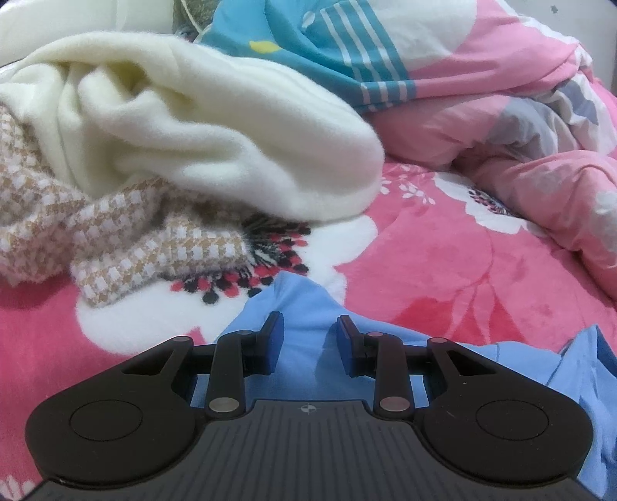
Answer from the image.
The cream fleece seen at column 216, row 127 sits 153 mm from the camera.
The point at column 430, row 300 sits 187 mm from the camera.
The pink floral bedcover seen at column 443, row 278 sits 208 mm from the camera.
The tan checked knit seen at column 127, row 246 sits 165 mm from the camera.
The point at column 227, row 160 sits 166 mm from the camera.
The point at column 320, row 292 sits 175 mm from the camera.
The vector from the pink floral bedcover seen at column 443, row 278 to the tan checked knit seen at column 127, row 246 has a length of 236 mm.
